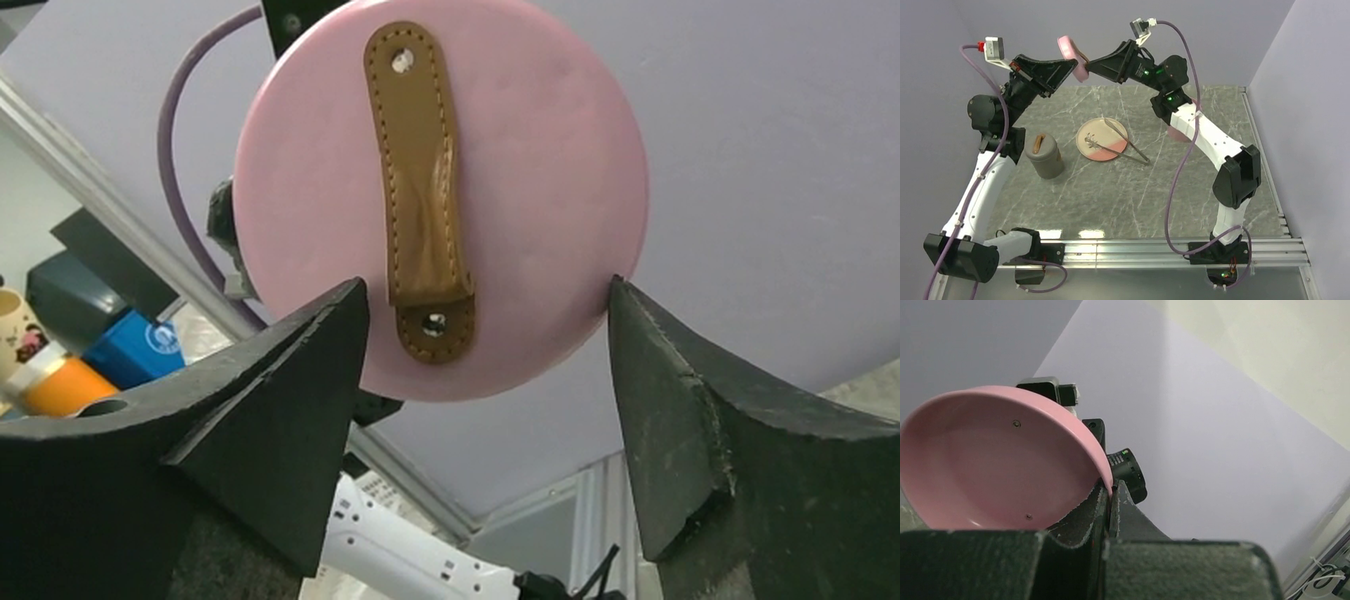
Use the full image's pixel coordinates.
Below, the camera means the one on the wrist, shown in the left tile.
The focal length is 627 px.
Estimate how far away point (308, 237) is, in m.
0.15
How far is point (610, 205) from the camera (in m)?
0.14
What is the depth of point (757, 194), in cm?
64.4
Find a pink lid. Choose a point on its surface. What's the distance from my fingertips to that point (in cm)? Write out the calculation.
Where the fingertips would meet: at (485, 293), depth ≈ 14.9 cm
Pink lid: at (440, 237), depth ≈ 13.7 cm
Ahead = object depth − fingertip depth = 13.7 − 14.9 = -1.2 cm
Right of the fingertips ≈ -0.9 cm
Down from the fingertips ≈ -1.4 cm
Straight-line distance = √(ahead² + right² + down²) = √((-1.2)² + (-0.9)² + (-1.4)²) = 2.1 cm
